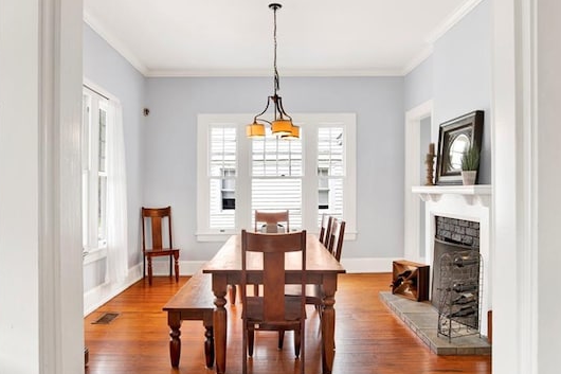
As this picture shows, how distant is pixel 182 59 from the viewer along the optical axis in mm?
5068

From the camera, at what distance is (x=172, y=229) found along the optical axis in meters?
5.57

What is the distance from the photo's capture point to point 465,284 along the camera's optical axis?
3.21 metres

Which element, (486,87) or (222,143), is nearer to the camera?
(486,87)

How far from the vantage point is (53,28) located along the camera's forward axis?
0.80m

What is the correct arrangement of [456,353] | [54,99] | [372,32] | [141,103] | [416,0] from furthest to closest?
[141,103] → [372,32] → [416,0] → [456,353] → [54,99]

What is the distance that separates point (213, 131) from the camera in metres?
5.62

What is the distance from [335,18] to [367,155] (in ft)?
7.43

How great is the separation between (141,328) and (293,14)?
123 inches

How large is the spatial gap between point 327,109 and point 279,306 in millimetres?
3738

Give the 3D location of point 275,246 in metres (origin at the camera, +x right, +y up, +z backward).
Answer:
(-0.03, -0.34, -2.32)

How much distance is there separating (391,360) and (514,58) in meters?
2.43

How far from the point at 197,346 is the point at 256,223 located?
1.88 metres

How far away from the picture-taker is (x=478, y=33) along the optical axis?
3.34m

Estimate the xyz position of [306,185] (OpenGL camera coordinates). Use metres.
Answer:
(0.36, 0.01, -5.62)

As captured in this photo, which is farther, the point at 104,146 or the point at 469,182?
the point at 104,146

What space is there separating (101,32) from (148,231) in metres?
2.60

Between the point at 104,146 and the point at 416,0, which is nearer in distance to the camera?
the point at 416,0

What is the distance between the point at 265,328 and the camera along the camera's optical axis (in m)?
2.44

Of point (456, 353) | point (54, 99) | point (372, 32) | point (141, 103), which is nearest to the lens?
point (54, 99)

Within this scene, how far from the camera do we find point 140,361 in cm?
270

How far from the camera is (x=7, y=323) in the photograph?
30.7 inches

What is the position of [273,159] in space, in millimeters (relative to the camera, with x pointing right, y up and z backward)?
(-99, 387, -5615)
